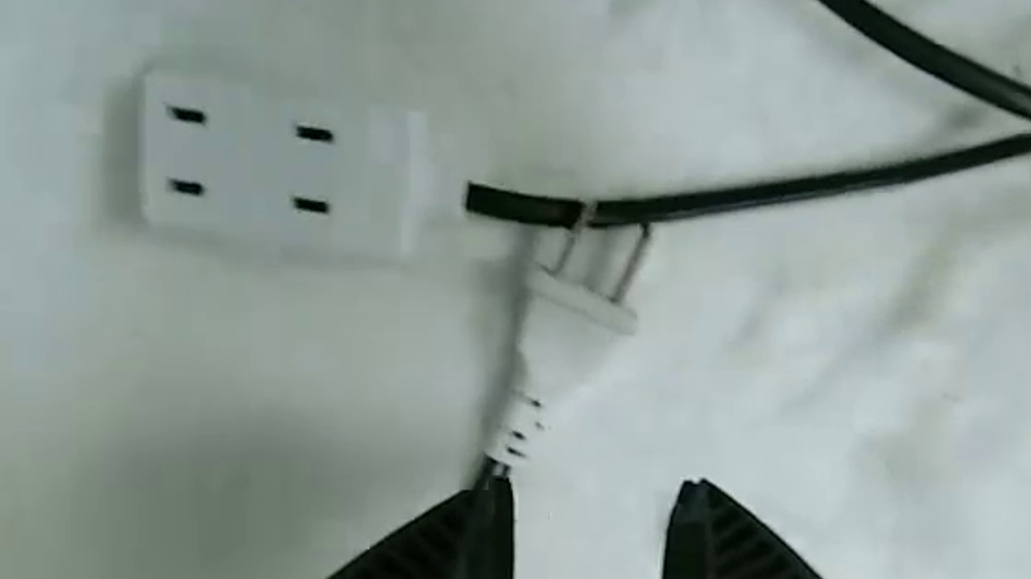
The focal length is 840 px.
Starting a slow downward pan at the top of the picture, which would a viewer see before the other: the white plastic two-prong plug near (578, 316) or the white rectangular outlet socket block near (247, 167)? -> the white rectangular outlet socket block
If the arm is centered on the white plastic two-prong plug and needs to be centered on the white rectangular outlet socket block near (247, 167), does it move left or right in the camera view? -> left
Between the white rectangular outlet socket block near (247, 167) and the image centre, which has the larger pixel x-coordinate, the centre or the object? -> the centre
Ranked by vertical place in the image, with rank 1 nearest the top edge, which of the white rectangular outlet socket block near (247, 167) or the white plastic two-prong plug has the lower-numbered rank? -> the white rectangular outlet socket block
